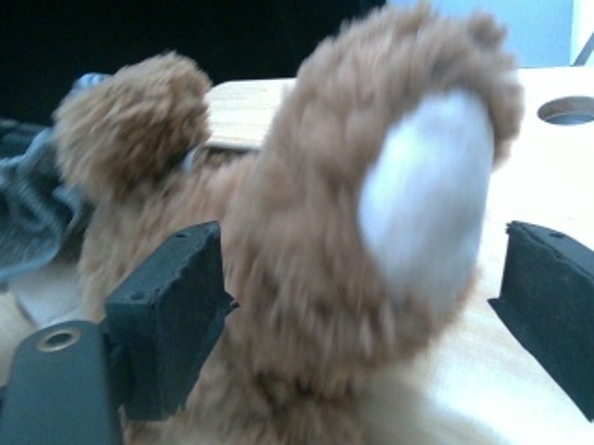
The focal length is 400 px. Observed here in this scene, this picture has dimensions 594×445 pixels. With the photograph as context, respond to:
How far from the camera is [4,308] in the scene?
1.225 ft

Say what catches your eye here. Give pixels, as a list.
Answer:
- bear leg (353, 251)

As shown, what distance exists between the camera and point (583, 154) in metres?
0.267

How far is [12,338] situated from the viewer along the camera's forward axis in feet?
1.096

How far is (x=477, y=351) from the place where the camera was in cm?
18.8

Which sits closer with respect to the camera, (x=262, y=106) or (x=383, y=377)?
(x=383, y=377)

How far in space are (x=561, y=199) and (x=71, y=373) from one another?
0.899ft

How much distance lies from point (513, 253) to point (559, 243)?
0.012m

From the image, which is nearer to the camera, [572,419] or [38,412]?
[38,412]

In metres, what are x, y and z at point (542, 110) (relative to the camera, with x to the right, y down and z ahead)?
(0.208, -0.095, 0.325)

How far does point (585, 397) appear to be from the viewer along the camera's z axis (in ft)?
0.225

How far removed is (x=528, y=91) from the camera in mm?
355

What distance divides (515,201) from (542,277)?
0.200 metres

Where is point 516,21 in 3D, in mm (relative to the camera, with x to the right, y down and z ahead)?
(839, -768, 1466)

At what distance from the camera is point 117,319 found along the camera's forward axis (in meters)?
0.069

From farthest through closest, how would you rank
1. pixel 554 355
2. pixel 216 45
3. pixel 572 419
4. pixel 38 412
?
pixel 216 45 > pixel 572 419 > pixel 554 355 > pixel 38 412

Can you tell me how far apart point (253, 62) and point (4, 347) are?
4.443ft

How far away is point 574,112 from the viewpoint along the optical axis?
0.308 m
